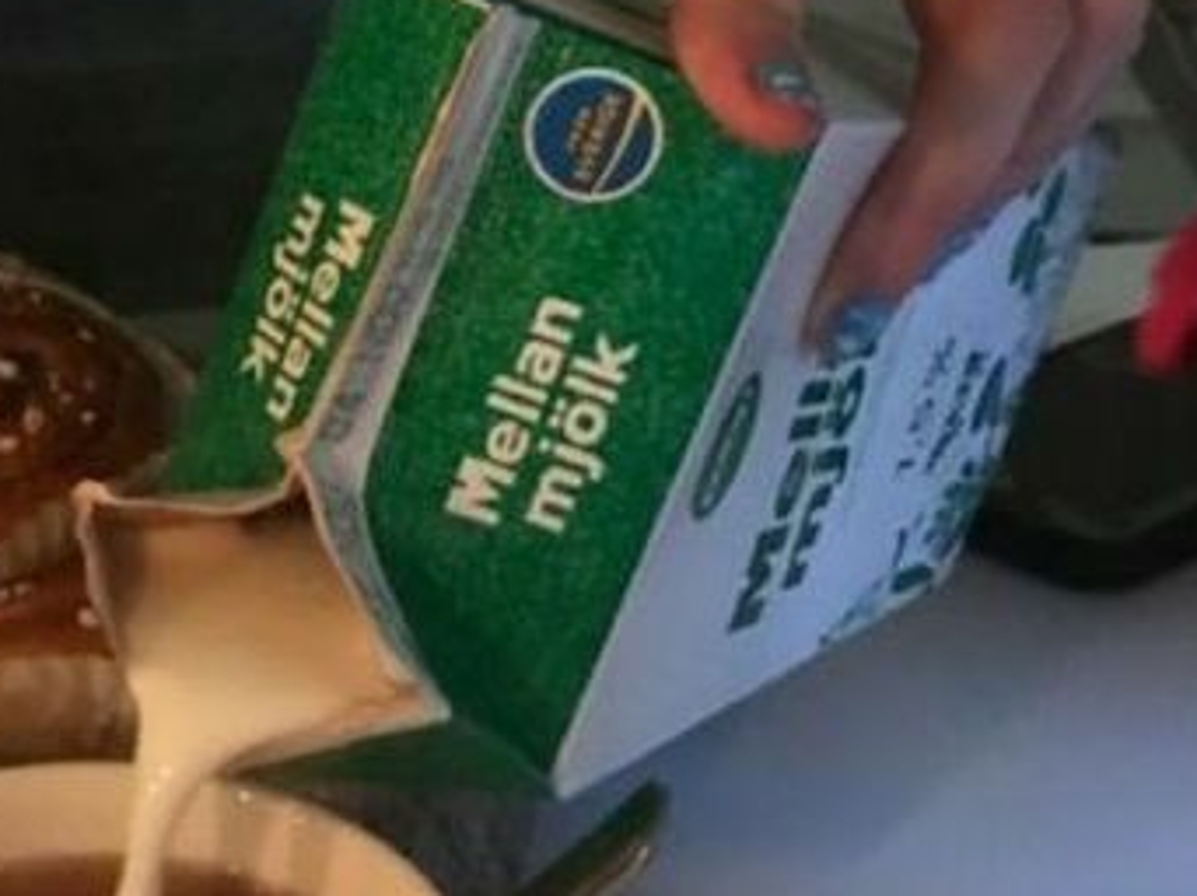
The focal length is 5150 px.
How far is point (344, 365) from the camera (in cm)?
65.0
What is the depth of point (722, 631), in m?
0.672
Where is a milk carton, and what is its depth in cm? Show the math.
Location: (600, 362)
Opposite edges: (278, 173), (943, 572)
Apparent size = √((943 − 278)² + (572 − 173)²) = 776 px
Physical size ≈ 9.8 cm
Depth = focal length × physical size ÷ apparent size = 5150 × 9.8 ÷ 776 = 65.0 cm
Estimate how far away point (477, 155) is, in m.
0.645
